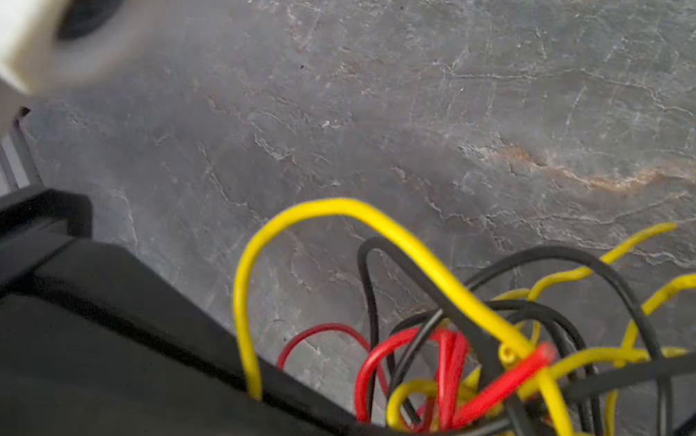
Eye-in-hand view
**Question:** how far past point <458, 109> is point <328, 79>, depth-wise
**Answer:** Point <328, 79> sits 6.9 cm further back.

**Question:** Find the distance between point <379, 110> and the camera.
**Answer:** Approximately 29.2 cm.

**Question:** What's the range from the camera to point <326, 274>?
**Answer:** The depth is 27.0 cm.

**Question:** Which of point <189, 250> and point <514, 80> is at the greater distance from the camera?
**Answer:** Point <189, 250> is the farther one.

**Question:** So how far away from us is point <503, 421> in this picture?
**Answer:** 8.5 cm or so.

